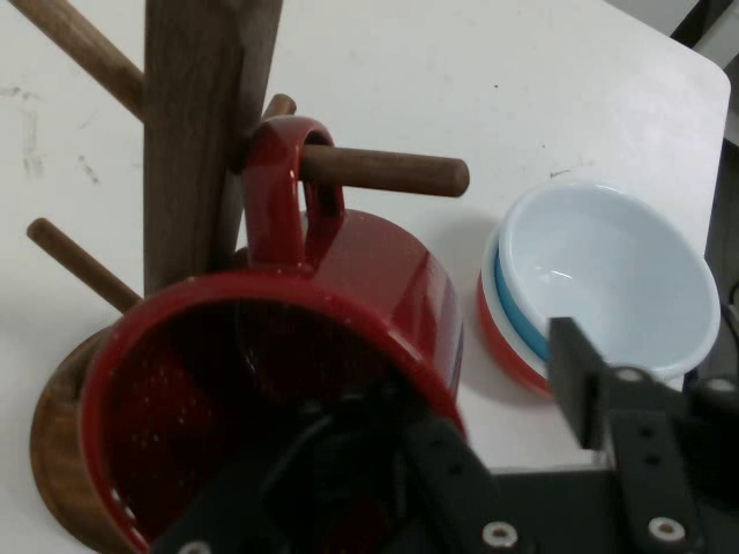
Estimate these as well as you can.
[request] Taking depth into account, what's the distance between the point at (603, 112) and the peg at (380, 173)? Round it. Write numbers in words.
[reply] Fifty-five centimetres
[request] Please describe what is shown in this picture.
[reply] A red mug hangs from a wooden stand on a white table, beside a small stack of bowls and with parts of a black gripper visible in the foreground.
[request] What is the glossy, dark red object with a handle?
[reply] It is a mug.
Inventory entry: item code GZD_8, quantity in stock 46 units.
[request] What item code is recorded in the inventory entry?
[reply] The recorded item code is GZD_8.
[request] camera to the peg at (380, 173) distance pls
Round it. Write numbers in words.
[reply] Seventeen centimetres
[request] 30 centimetres: is the point at (206, 249) farther than that from the camera?
[reply] Nope
[request] Is the camera more than 60 centimetres away from the point at (49, 309)?
[reply] Nope
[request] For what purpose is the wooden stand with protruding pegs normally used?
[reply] Hanging mugs or cups
